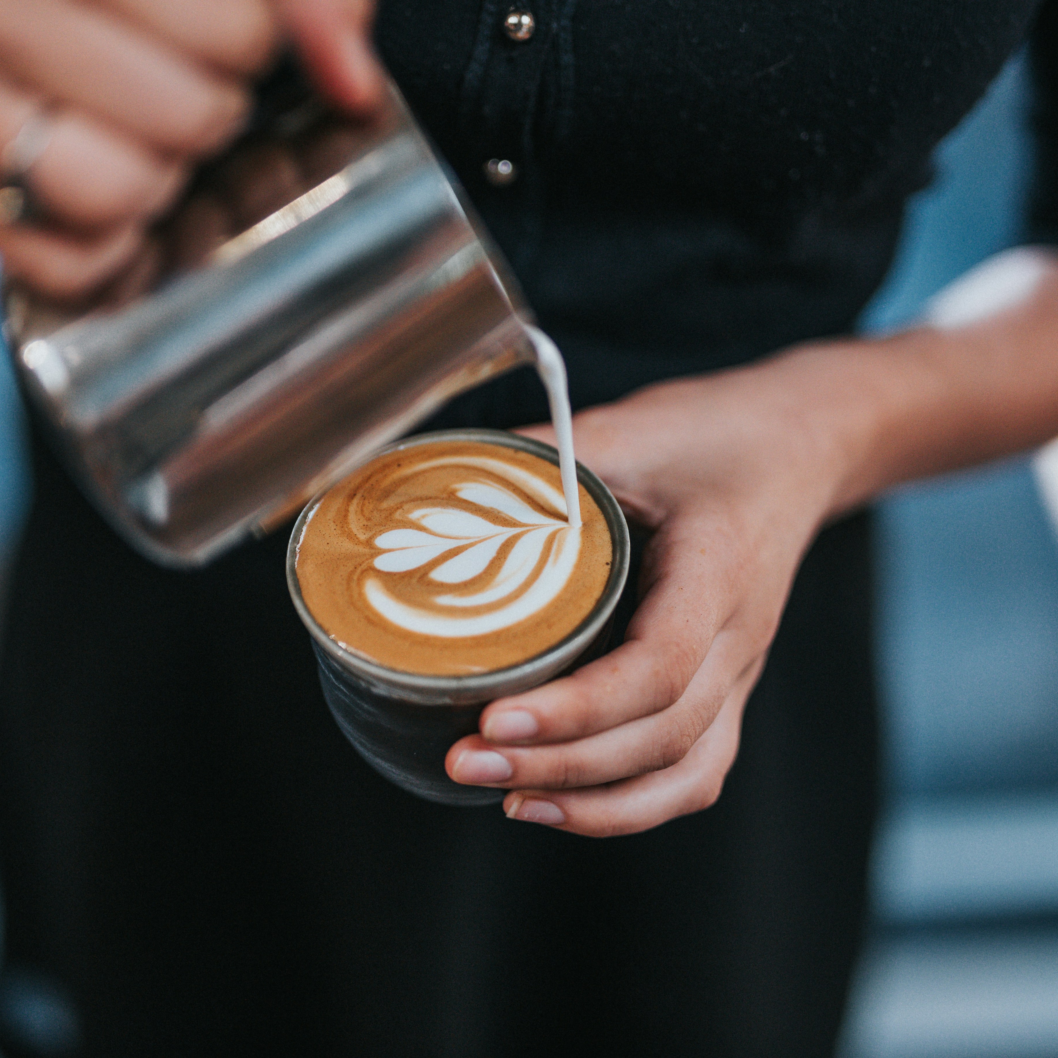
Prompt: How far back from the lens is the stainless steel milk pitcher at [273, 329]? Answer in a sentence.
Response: The distance between the lens and the stainless steel milk pitcher at [273, 329] is 30.7 cm.

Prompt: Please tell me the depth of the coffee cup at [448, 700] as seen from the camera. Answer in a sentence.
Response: The camera sees the coffee cup at [448, 700] at a depth of 35.5 cm.

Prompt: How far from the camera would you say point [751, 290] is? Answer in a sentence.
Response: In this image, the depth of point [751, 290] is roughly 44.9 cm.

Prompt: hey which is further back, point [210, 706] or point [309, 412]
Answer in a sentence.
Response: In terms of distance to the camera, between point [210, 706] and point [309, 412] the larger belongs to point [210, 706].

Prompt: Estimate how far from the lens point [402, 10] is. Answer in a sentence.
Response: The camera's distance to point [402, 10] comes out to 37.2 cm.

